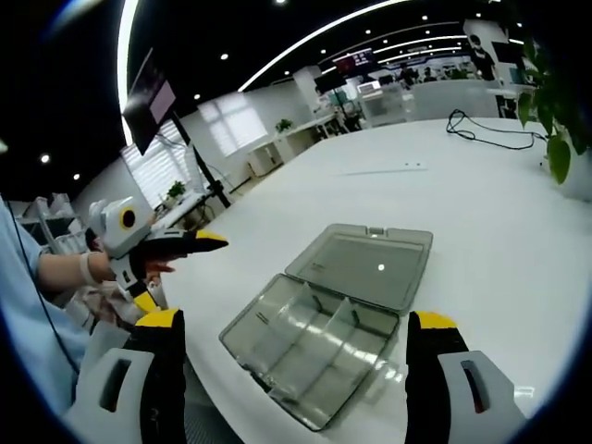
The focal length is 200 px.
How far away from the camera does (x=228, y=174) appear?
4621 mm

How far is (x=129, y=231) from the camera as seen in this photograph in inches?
7.31

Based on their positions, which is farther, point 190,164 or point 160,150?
point 160,150

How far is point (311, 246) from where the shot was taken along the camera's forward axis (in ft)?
0.923

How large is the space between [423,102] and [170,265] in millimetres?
1382

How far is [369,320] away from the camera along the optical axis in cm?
16.6

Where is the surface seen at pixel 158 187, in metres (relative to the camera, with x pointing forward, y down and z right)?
(3.682, -0.915, -3.211)

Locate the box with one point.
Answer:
[319,334]

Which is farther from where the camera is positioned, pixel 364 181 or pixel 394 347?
pixel 364 181

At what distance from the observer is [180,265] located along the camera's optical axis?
55.3cm

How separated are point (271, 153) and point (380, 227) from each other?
15.655 feet

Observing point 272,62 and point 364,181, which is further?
point 272,62

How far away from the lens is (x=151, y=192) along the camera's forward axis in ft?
11.799

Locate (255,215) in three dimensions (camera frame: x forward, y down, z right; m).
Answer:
(0.586, -0.032, -0.124)

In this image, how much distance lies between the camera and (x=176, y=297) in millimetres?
404

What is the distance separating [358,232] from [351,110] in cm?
382.1

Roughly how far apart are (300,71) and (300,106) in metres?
1.253

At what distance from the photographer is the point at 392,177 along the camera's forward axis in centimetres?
41.0
